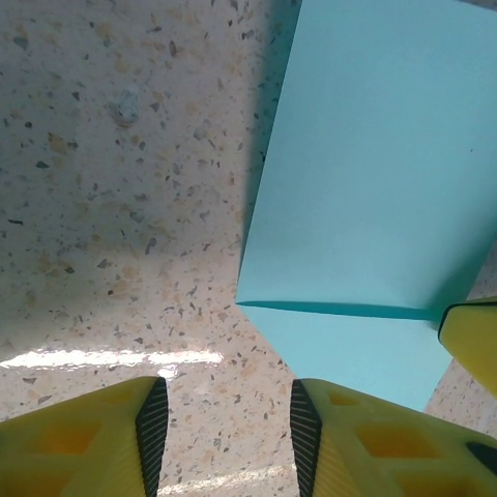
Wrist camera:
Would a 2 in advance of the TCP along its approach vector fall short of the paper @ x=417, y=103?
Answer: yes
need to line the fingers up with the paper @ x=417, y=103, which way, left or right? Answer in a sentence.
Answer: The paper @ x=417, y=103 is positioned to the gripper's right.
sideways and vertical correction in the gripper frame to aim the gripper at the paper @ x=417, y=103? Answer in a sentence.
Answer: Shift 2.4 in right and 2.2 in up.
